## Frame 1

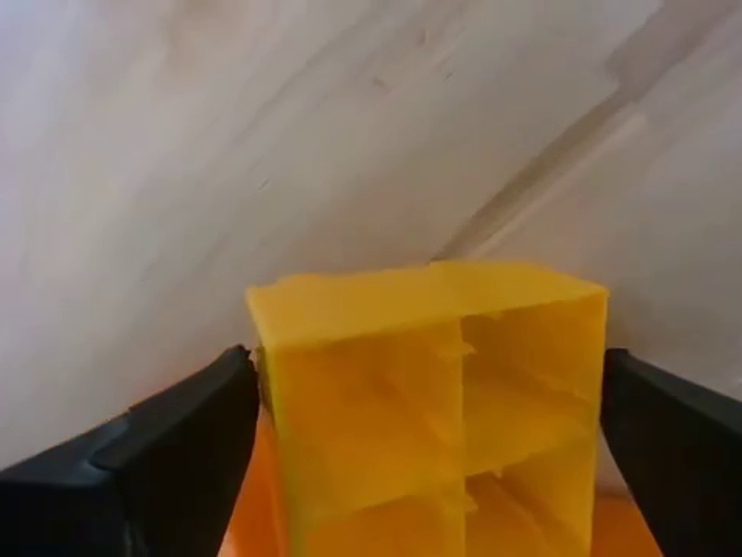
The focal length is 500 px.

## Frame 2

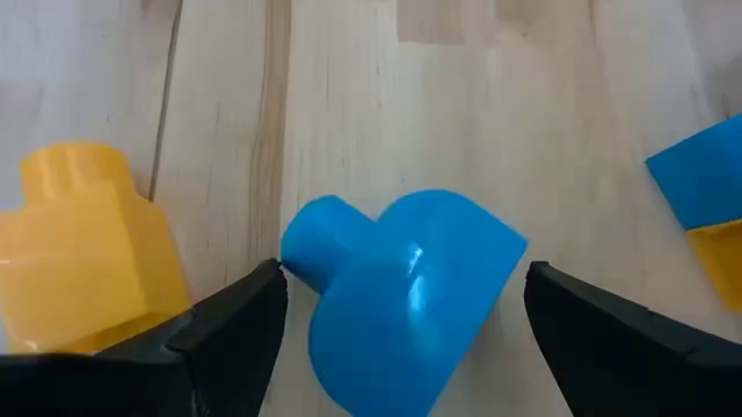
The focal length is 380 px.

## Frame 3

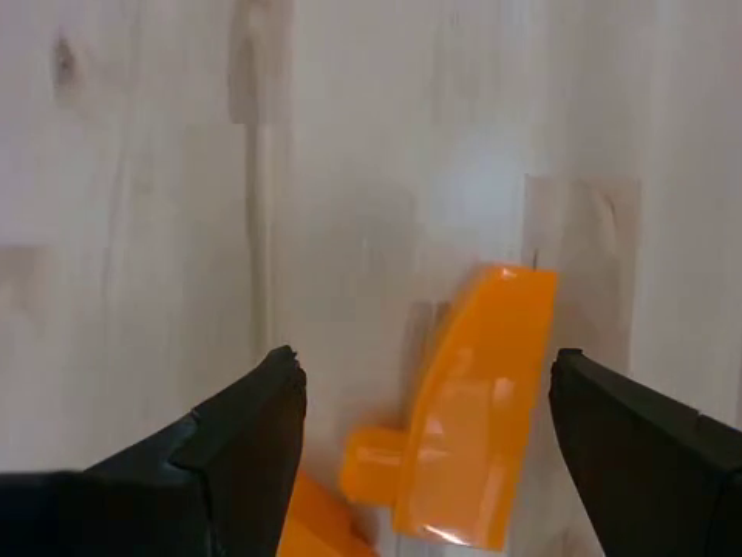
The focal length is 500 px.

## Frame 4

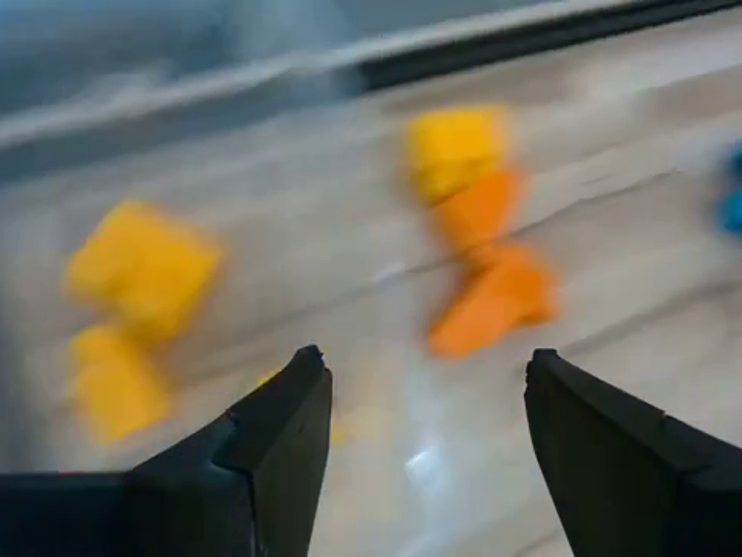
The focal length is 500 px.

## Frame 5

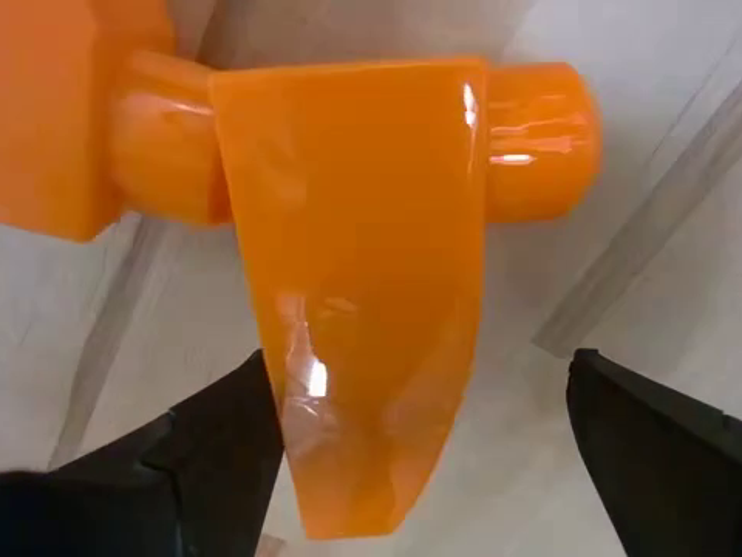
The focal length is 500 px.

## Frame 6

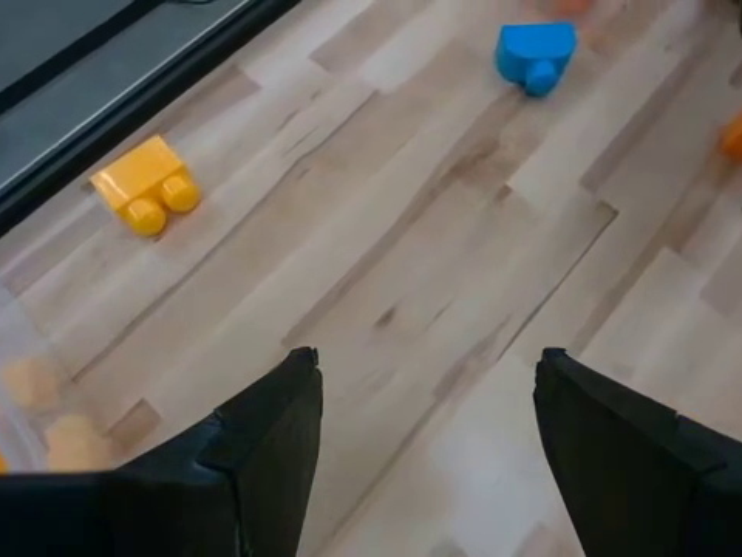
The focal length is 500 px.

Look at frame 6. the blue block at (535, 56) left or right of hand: right
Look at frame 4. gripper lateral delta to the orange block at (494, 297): 0.063 m right
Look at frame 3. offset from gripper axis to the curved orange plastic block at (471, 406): 0.018 m right / 0.036 m down
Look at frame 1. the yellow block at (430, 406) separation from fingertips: 0.017 m
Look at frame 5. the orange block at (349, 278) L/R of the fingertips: left
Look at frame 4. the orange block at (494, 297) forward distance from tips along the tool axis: 0.218 m
